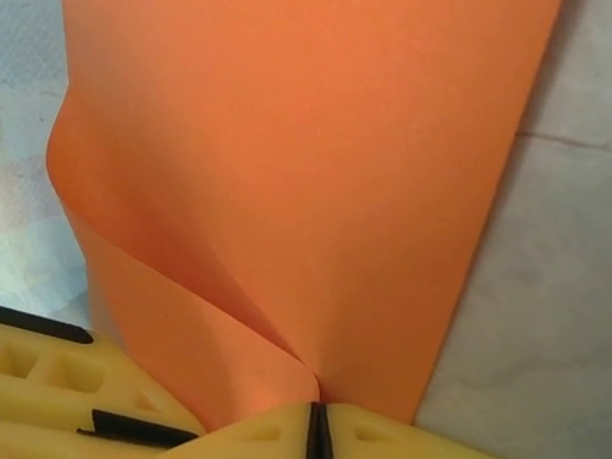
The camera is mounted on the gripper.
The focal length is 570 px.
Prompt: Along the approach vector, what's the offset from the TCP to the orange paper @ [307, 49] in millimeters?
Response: around 5 millimeters

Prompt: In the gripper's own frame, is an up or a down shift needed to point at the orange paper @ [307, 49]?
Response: up

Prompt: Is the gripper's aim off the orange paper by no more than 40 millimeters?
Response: no

